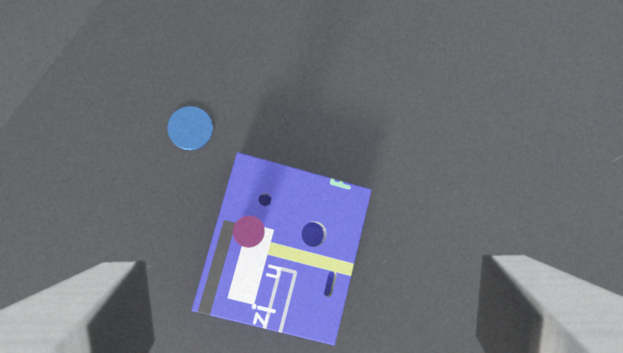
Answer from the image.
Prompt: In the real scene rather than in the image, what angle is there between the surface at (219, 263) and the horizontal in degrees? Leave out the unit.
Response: 0

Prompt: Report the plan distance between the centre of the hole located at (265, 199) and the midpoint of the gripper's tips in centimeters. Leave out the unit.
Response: 3.0

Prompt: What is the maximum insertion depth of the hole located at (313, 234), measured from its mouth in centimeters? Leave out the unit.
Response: 0.9

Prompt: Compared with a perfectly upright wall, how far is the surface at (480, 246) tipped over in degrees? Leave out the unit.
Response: 90

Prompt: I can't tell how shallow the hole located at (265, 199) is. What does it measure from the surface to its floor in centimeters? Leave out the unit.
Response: 0.8

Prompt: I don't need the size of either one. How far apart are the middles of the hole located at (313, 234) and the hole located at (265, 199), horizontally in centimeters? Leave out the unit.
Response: 2.8

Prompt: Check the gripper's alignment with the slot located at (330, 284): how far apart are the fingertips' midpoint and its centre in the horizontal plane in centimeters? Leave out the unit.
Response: 2.8

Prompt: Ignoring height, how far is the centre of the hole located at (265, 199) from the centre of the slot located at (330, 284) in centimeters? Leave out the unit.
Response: 5.0

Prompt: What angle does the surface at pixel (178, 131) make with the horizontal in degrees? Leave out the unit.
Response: 0

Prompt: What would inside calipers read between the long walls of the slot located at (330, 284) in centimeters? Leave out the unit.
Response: 0.4

